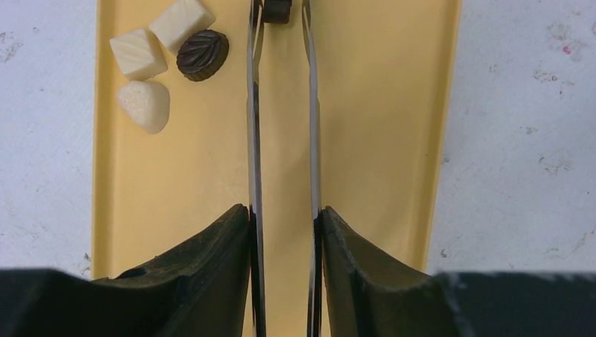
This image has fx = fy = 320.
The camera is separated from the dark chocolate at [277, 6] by 18.7 centimetres.
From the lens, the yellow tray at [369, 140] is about 21.0 centimetres away.
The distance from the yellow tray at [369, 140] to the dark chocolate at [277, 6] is 9.8 centimetres.
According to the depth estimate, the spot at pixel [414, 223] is 21.2 centimetres from the camera.
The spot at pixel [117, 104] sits 21.3 centimetres from the camera.
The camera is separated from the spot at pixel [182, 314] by 6.1 centimetres.
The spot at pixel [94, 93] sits 20.5 centimetres from the camera.
